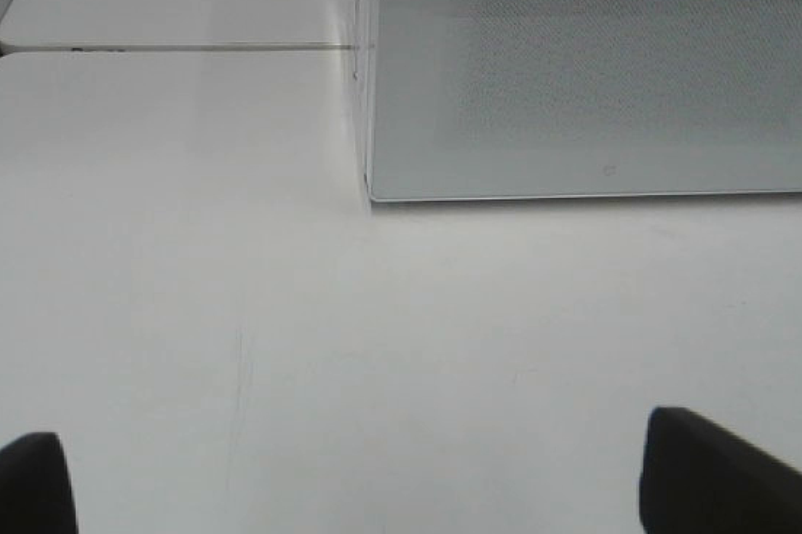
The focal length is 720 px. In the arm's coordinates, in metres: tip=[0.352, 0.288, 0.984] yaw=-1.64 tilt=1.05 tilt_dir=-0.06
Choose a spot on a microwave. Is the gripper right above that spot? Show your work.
Microwave: pixel (507, 88)
Spot straight below the gripper: below the picture
Error right in the picture ≈ 0.099 m
Error up in the picture ≈ 0.357 m
Picture right, in the arm's axes = (cos(yaw), sin(yaw)) = (cos(-1.64), sin(-1.64)) = (-0.069, -0.998)
Picture up, in the arm's axes = (-sin(yaw), cos(yaw)) = (0.998, -0.069)
Move = error right × picture right + error up × picture up = 0.099 × (-0.069, -0.998) + 0.357 × (0.998, -0.069) = (0.349, -0.123) m
New position = tip + move = (0.352, 0.288) + (0.349, -0.123) = (0.701, 0.165) m
Distance to move = √(0.349² + (-0.123)²) = 0.370 m
Lined up (within 0.02 m)? 0.370 ≥ 0.02, so no
